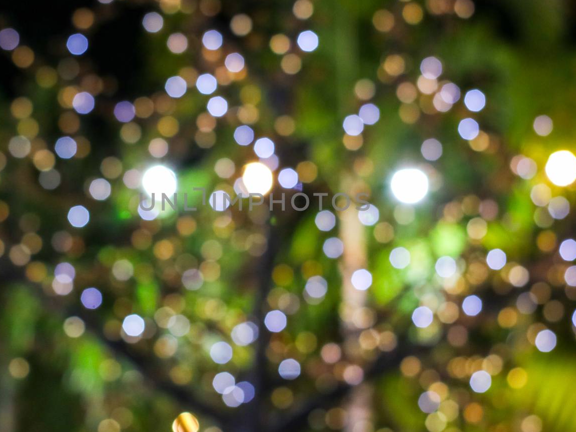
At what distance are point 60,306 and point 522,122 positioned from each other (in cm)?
246

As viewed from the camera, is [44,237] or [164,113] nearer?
[164,113]

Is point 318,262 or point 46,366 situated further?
point 46,366

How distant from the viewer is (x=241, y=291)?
234 centimetres

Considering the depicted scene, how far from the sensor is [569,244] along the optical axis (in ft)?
6.86

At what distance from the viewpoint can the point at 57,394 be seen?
5202mm

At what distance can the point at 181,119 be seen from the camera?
123 inches

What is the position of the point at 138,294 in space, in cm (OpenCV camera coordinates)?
(-48, 25, 234)

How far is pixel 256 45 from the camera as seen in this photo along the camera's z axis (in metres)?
2.33

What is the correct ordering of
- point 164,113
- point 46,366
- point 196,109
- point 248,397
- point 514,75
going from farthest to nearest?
point 46,366 → point 514,75 → point 196,109 → point 164,113 → point 248,397

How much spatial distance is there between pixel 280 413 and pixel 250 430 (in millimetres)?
183

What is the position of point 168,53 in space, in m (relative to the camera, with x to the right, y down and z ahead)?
(-0.72, -0.98, 4.33)

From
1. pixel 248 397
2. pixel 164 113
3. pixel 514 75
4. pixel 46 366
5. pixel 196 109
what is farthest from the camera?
pixel 46 366

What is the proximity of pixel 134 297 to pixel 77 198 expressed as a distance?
39cm

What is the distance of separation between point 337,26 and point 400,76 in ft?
5.19

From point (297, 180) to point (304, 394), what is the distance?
0.78m

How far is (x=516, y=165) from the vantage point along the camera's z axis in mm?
2242

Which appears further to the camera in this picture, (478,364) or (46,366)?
(46,366)

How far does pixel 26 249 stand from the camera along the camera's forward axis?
2231mm

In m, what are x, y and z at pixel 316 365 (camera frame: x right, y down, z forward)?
(0.08, 0.45, 2.19)

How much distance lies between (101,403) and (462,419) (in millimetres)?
1787

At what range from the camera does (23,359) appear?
479 centimetres

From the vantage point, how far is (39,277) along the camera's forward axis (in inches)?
84.4
